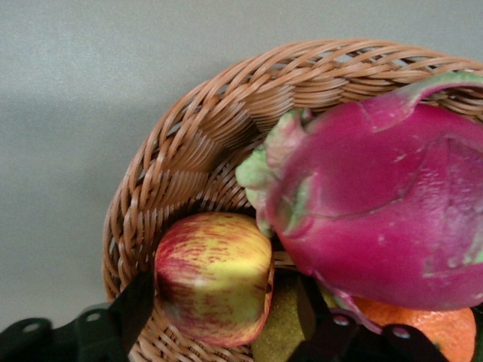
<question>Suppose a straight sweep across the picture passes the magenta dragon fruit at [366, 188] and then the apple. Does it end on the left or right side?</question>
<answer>Left</answer>
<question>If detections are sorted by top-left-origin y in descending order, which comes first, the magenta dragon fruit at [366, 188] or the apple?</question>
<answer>The apple</answer>
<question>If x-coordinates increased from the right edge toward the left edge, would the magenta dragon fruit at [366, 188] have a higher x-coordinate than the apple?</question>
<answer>No</answer>
